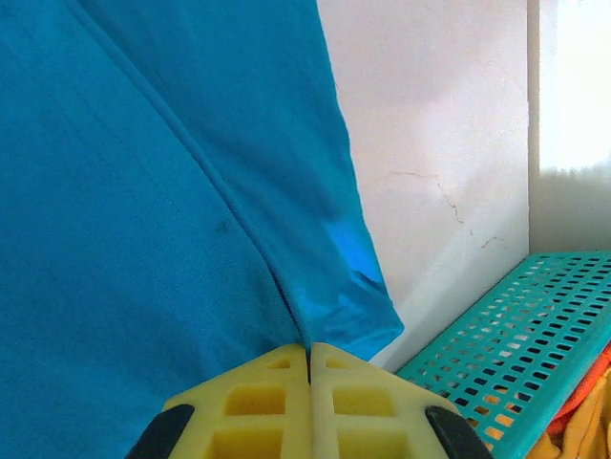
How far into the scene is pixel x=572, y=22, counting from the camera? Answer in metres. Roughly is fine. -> Roughly 0.31 meters.
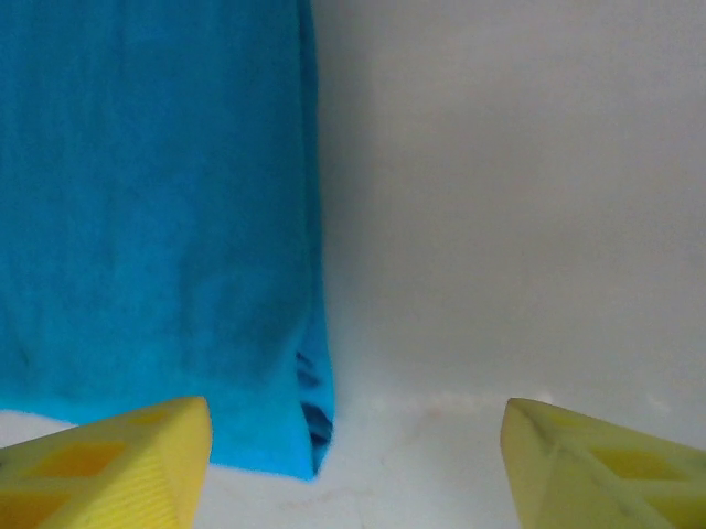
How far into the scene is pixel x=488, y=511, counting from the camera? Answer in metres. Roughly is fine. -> Roughly 0.15 meters.
